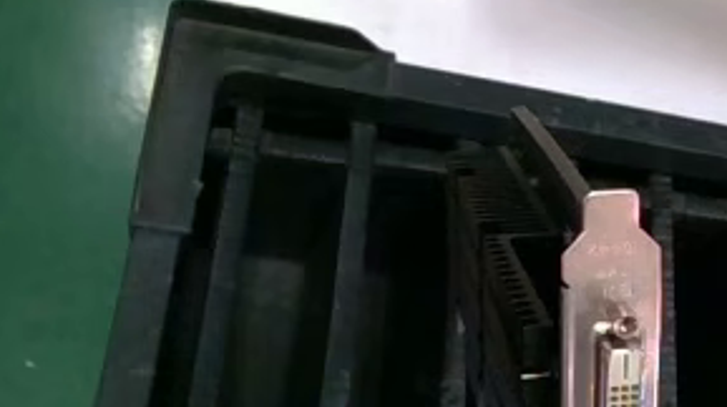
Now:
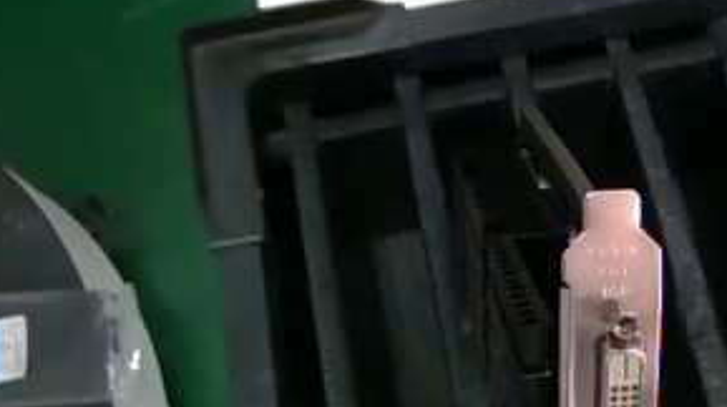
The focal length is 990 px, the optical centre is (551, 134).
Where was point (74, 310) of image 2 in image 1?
out of view
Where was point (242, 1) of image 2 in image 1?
out of view
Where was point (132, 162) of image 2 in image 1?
out of view
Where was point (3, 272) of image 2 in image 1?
out of view
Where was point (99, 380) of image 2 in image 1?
out of view
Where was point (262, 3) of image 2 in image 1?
out of view
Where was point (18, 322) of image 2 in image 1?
out of view
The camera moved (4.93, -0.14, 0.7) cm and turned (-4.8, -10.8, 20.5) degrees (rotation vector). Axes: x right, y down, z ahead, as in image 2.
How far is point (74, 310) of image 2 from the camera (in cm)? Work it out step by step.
Match in image 1: out of view, so can't triangulate
Estimated depth ≈ 87.5 cm
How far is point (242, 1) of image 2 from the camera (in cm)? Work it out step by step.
Match in image 1: out of view, so can't triangulate
Estimated depth ≈ 127.7 cm
